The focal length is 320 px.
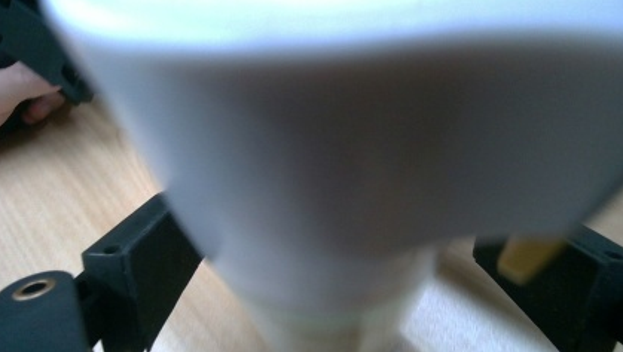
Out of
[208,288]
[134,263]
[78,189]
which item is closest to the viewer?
[134,263]

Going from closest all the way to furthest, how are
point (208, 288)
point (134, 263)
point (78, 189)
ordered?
point (134, 263), point (208, 288), point (78, 189)

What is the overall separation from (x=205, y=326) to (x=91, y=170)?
0.112 meters

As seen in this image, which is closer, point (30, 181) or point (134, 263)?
point (134, 263)

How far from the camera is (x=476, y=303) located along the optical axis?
12.1 centimetres

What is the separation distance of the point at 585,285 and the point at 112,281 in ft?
0.297

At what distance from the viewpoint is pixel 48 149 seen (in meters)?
0.184

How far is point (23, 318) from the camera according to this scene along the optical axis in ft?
0.168

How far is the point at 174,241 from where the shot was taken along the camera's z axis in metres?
0.076

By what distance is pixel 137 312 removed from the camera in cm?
6.2

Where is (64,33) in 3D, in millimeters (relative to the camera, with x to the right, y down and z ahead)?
(-110, -64, 143)

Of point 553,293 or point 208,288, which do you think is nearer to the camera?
point 553,293

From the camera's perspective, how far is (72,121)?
20.0cm

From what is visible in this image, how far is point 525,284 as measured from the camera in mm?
75

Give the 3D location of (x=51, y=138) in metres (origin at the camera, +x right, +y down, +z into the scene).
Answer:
(-0.154, -0.022, 0.190)

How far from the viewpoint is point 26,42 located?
0.463 feet

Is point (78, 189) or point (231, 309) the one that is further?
point (78, 189)

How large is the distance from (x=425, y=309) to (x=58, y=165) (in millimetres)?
198

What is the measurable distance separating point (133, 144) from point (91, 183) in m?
0.031

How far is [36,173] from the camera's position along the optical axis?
6.77 inches

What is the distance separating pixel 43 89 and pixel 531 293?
218 mm

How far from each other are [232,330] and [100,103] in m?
0.176

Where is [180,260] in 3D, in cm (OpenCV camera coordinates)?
(-3.2, 2.1, 7.9)
